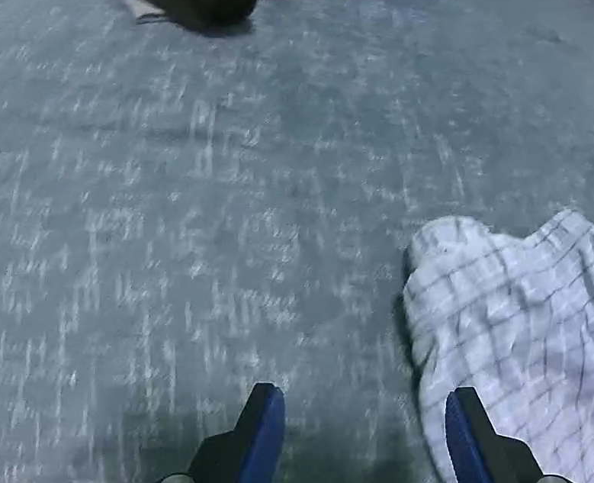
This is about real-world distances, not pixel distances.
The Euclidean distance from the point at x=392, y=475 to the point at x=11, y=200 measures 0.193 m.
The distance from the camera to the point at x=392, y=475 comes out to 0.165 m.
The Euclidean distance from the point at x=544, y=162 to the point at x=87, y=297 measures 0.309 m.
